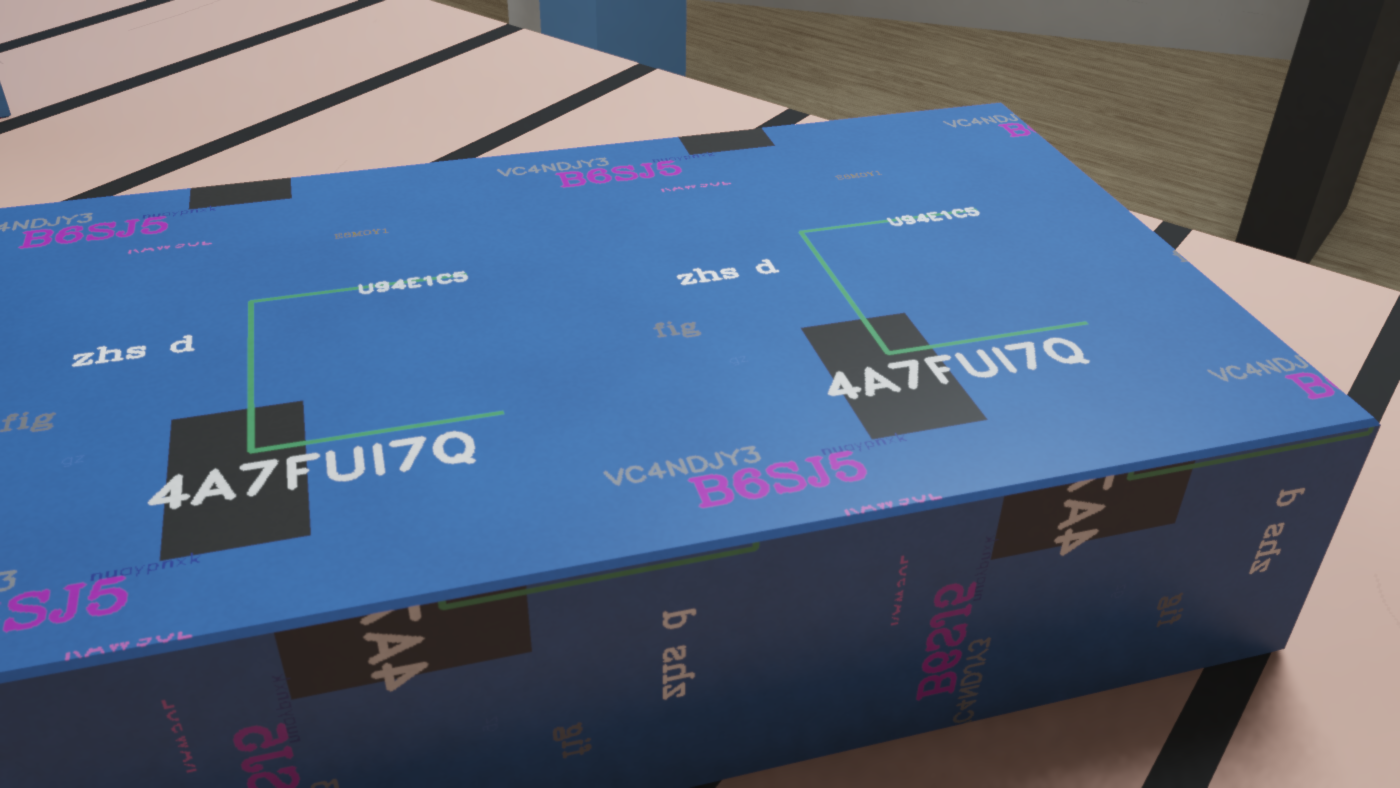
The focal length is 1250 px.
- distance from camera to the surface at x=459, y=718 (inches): 5.9
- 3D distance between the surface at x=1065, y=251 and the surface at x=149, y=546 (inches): 5.6
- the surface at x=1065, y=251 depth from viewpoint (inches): 7.9
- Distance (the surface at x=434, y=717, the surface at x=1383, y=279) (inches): 68.6
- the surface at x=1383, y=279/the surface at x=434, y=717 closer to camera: surface at x=434, y=717
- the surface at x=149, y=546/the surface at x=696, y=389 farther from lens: surface at x=696, y=389
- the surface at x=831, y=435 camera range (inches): 6.4
